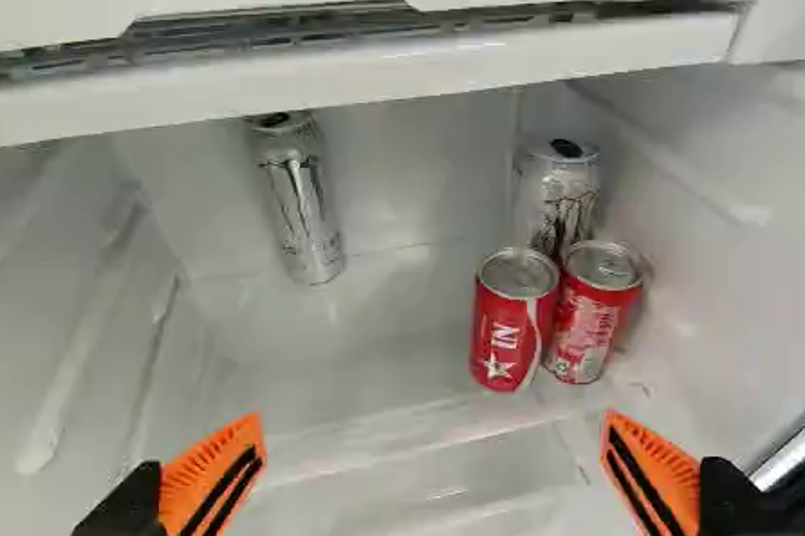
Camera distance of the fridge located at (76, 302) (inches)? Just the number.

11.3

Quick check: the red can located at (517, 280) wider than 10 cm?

no

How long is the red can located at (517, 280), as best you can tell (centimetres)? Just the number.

10.8

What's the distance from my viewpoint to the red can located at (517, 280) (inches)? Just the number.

11.2

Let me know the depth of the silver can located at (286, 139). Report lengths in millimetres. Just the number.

337

